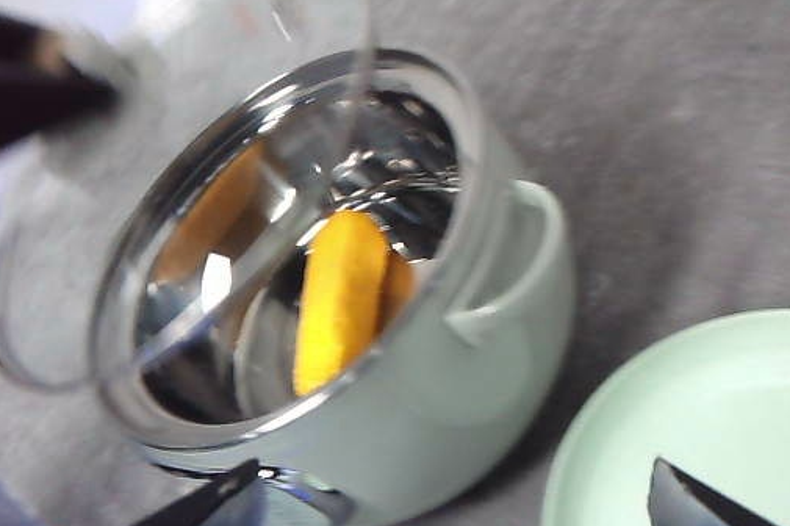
Prompt: How far must the jaws travel forward to reach the level of the lid at (x=183, y=257)?
Response: The lid at (x=183, y=257): 28.4 centimeters.

Prompt: Tell me the sideways offset of the lid at (x=183, y=257) relative to the end effector.
Response: About 15.8 centimeters left.

